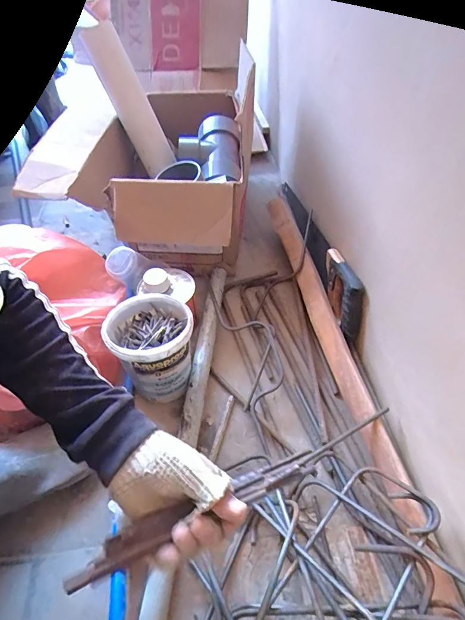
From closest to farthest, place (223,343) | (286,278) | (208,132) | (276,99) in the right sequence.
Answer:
1. (223,343)
2. (286,278)
3. (208,132)
4. (276,99)

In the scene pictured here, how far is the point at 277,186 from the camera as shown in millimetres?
1078

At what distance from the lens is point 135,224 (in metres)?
0.68

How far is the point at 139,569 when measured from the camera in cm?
45.2

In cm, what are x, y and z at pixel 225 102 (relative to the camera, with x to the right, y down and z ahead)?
(-1.8, -50.4, 92.5)

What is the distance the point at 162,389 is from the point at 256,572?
0.27 metres

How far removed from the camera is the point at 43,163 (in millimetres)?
719

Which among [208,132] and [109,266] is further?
[208,132]

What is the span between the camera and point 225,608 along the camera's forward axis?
1.261 ft

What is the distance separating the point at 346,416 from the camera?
61.6 cm

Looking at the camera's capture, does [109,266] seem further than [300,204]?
No

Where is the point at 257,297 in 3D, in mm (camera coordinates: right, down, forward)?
(50, -26, 767)

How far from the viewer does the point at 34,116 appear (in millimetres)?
1128

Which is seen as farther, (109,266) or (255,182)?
(255,182)

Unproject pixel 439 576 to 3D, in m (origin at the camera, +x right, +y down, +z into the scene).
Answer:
(0.231, 0.298, 0.424)

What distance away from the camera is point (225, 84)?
3.359 feet

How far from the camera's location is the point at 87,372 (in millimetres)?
383

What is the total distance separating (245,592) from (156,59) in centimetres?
127.2

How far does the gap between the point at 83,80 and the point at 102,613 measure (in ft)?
5.62

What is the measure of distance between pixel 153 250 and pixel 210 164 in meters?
0.23

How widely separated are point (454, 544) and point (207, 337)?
16.88 inches

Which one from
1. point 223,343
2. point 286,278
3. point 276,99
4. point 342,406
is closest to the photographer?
point 342,406

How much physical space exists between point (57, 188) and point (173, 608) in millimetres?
668
